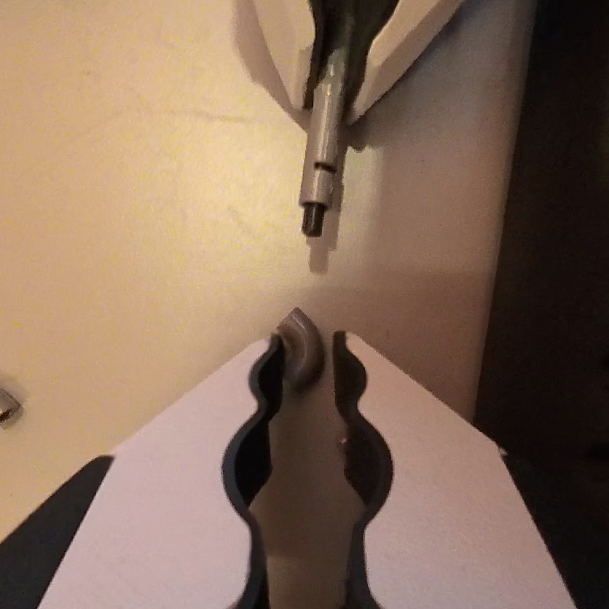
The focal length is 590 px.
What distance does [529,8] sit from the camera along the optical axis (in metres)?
0.16

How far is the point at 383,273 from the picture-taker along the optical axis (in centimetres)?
15.7

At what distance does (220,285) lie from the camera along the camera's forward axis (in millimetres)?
157

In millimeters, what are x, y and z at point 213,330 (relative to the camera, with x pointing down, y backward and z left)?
(9, -155, 24)

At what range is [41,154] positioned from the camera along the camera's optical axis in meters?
0.16

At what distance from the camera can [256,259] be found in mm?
157

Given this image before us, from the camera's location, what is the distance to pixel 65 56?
0.534 ft

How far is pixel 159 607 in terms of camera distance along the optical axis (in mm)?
65

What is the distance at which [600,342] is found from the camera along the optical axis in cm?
13.6

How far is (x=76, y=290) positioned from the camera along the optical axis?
0.513 ft

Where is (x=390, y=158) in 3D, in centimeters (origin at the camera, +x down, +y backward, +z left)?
(-3.5, -16.0, -2.2)

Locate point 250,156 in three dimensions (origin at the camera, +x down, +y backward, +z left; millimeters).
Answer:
(-36, -160, 14)
